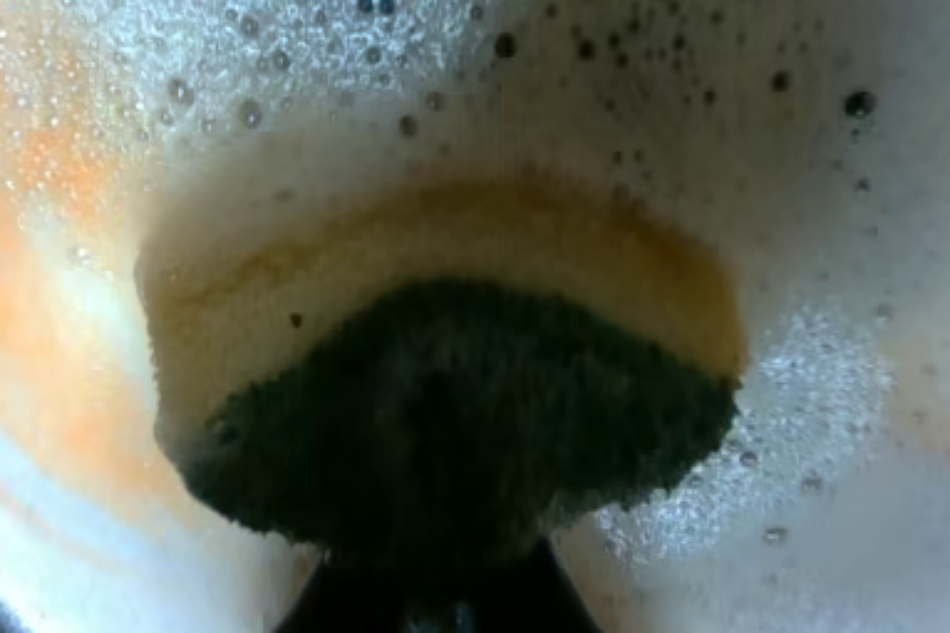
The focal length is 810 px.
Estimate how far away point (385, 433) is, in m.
0.08
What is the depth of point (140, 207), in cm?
8.4
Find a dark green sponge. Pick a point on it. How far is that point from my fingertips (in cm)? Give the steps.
Where the fingertips would meet: at (432, 513), depth ≈ 9.5 cm
Dark green sponge: at (477, 415), depth ≈ 7.7 cm
Forward = object depth - fingertip depth = 7.7 - 9.5 = -1.8 cm
Right of the fingertips ≈ 0.4 cm
Down from the fingertips ≈ -1.6 cm
Distance = sqrt(forward^2 + right^2 + down^2) = sqrt((-1.8)^2 + 0.4^2 + (-1.6)^2) = 2.4 cm
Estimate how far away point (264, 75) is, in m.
0.07
